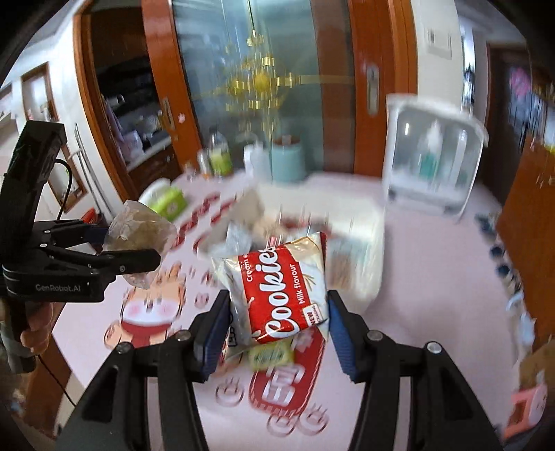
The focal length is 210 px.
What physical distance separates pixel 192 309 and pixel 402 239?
0.485 m

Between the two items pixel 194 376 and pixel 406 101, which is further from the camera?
pixel 406 101

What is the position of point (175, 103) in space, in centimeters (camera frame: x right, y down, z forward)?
(-42.0, -55.4, 66.5)

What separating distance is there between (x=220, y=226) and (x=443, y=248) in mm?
517

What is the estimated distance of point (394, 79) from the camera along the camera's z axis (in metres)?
0.404

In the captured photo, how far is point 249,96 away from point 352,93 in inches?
13.41

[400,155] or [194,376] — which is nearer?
[194,376]

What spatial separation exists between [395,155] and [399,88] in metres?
0.236

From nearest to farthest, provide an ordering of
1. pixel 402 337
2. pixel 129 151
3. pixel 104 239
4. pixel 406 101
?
1. pixel 104 239
2. pixel 402 337
3. pixel 406 101
4. pixel 129 151

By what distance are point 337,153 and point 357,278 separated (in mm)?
493

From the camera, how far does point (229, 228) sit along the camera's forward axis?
435 millimetres

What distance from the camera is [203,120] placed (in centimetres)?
70.8

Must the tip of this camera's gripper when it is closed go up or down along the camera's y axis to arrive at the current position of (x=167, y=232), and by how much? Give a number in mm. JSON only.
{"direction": "up", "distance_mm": 42}

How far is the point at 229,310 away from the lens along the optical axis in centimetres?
11.3

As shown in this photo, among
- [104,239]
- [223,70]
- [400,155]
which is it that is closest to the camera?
[104,239]

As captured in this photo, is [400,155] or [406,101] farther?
[400,155]

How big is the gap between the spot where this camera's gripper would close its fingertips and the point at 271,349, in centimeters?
20.5

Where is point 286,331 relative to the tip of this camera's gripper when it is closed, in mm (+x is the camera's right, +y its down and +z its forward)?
(3, 12, -24)

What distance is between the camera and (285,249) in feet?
0.416

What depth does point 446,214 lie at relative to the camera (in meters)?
0.448

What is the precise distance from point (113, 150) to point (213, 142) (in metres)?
0.923

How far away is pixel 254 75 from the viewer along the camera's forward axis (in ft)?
1.773

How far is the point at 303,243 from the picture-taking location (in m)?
0.129

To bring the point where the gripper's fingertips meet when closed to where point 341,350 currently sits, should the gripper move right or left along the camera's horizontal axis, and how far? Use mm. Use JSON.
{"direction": "right", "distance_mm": 29}

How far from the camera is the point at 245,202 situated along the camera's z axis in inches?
19.12

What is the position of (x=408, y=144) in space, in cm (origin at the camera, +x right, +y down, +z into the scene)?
(30.9, -22.4, 39.8)

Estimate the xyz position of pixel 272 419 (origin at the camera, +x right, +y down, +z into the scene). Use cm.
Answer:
(-0.9, 25.8, 22.2)
